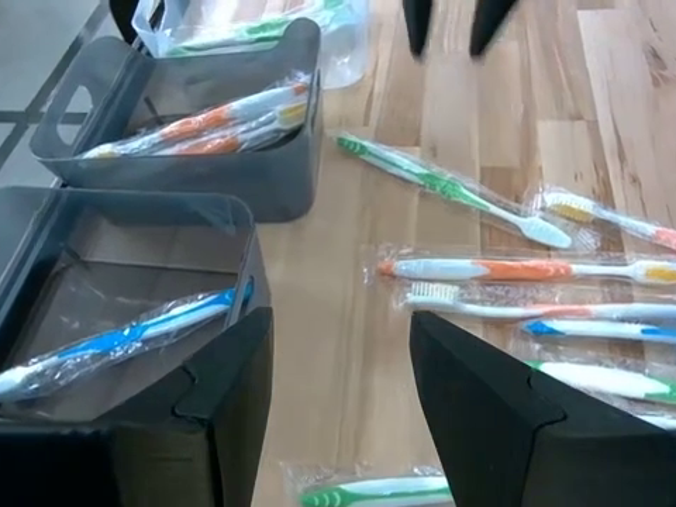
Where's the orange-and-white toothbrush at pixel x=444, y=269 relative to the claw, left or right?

Right, as far as I can tell.

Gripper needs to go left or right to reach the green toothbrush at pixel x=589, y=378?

The answer is right.

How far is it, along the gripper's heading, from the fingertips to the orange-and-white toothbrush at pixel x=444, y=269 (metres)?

I'd say 0.185 m.

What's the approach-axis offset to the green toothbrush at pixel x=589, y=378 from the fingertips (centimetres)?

11.5 cm in the pointing direction.

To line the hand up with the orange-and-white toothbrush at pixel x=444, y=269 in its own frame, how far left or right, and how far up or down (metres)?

The gripper should go 0.079 m right and 0.055 m down.

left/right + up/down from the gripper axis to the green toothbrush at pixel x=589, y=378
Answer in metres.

In the end effector's frame, pointing the fingers straight at the green toothbrush at pixel x=589, y=378 calls for a shift of 0.143 m right and 0.091 m down.

